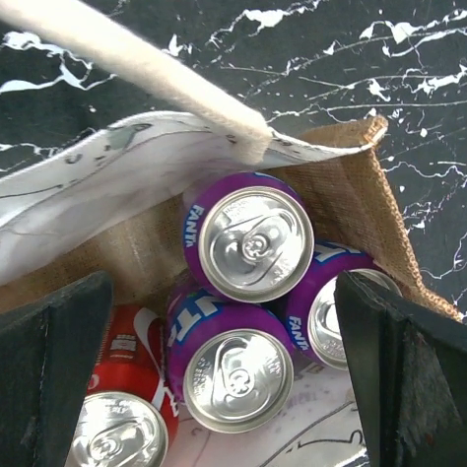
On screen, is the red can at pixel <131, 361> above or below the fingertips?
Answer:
below
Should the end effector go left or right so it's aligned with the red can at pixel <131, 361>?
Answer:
left
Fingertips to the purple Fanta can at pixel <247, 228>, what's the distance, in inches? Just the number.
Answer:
1.3
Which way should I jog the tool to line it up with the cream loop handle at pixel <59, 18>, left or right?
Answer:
left
